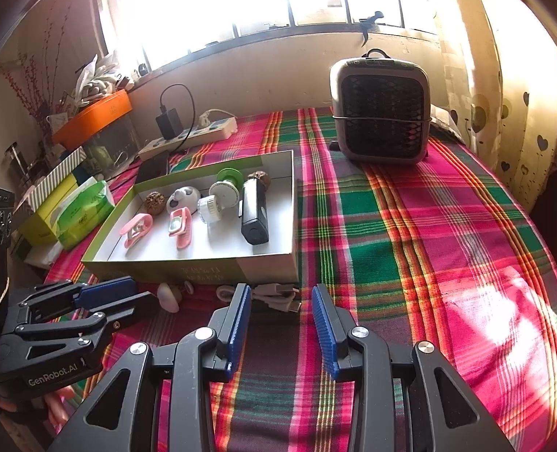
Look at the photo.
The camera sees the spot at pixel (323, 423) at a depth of 8.7 centimetres.
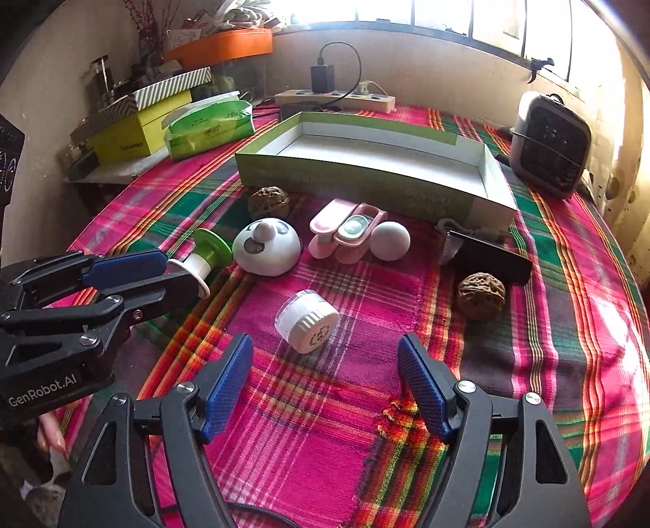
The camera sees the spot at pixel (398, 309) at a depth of 13.7 centimetres.
